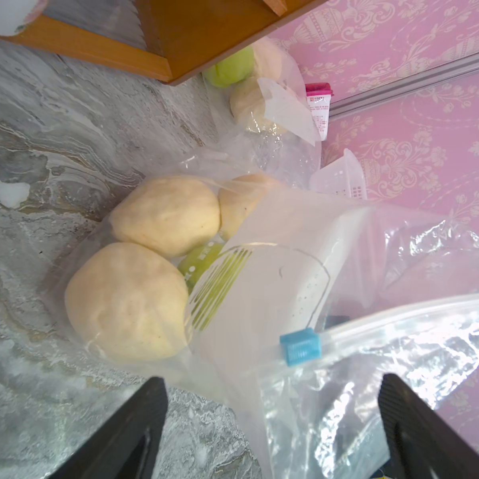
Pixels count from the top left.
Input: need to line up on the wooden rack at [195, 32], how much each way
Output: left 0.076 m / up 0.134 m
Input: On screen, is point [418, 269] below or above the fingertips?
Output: above
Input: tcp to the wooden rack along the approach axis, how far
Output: 0.252 m
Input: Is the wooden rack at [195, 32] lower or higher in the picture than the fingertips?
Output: higher
